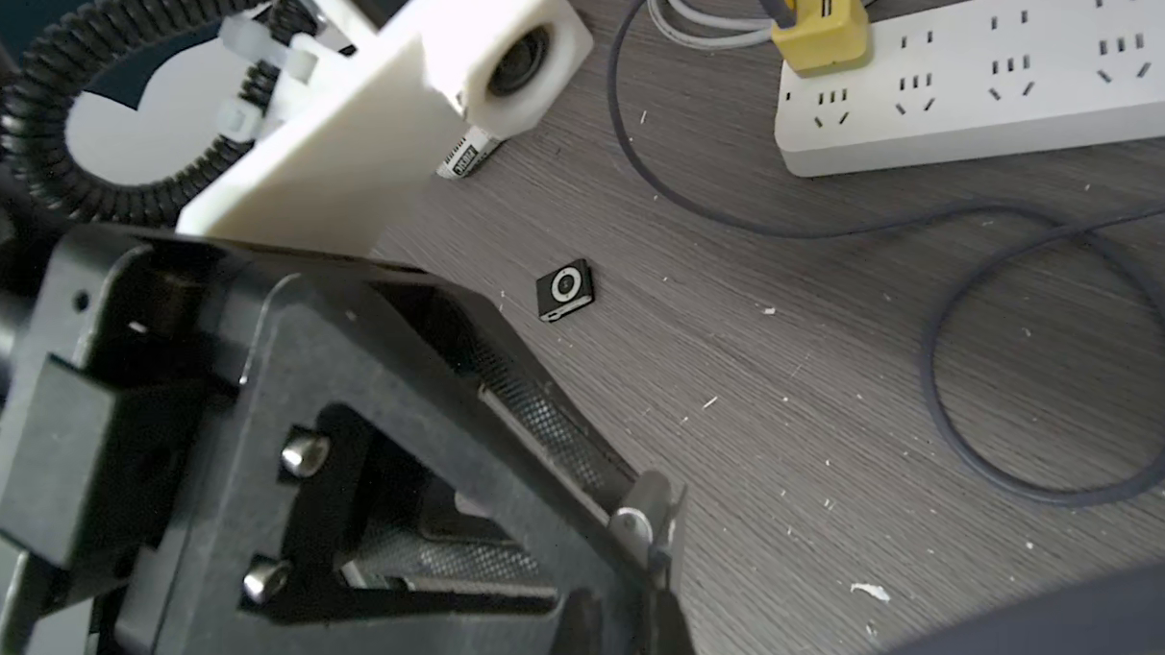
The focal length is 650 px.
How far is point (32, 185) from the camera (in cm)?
12.7
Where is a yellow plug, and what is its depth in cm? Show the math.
Location: (830, 37)
Edge pixels: (773, 41), (867, 17)
Size in the image = sqrt((867 - 773)^2 + (41 - 17)^2) = 97 px
True size: about 4.6 cm
Depth = focal length * true size / size in the image = 650 * 4.6 / 97 = 30.8 cm
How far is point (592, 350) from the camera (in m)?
0.41
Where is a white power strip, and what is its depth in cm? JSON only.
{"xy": [1164, 45], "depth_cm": 27.3}
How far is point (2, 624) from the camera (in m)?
0.10
